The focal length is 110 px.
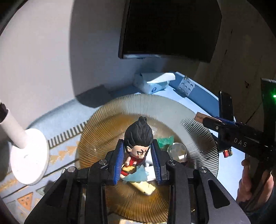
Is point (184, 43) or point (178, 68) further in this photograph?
point (178, 68)

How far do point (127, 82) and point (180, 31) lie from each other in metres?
0.274

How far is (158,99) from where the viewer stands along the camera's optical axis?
0.880 feet

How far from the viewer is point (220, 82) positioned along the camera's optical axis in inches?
60.99

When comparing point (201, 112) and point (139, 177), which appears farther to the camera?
point (201, 112)

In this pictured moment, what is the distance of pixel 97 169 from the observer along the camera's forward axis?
68 millimetres

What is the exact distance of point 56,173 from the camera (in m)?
0.149

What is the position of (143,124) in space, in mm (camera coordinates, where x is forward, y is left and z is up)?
(119, -7, -10)

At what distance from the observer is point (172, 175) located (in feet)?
0.215

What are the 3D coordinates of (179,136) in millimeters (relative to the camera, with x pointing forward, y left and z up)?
(273, -117, -59)

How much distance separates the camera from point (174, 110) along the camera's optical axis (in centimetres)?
26.9

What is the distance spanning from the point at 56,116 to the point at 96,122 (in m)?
0.165

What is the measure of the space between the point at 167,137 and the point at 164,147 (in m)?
0.063

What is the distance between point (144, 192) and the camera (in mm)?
151

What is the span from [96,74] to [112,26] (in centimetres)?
15.3

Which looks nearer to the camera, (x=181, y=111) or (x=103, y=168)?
(x=103, y=168)

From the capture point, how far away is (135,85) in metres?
0.420

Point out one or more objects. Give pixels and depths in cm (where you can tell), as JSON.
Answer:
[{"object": "clear plastic cup", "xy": [177, 149]}, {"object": "red outfit", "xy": [133, 161], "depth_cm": 11.4}, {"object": "desk lamp", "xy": [28, 156]}, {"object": "light blue tissue box", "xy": [151, 83], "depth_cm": 37.1}, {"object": "cream-coloured flat block", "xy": [142, 187], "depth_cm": 15.7}]
